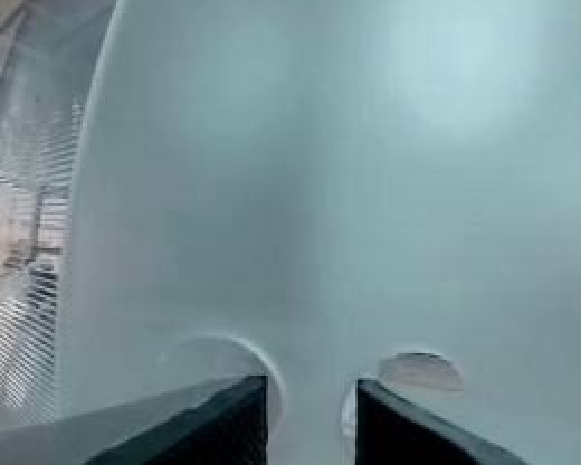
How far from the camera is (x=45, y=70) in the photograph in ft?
3.23

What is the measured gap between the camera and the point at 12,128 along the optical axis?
1077mm

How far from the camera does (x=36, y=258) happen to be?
0.87 meters

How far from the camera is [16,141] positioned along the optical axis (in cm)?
102.9
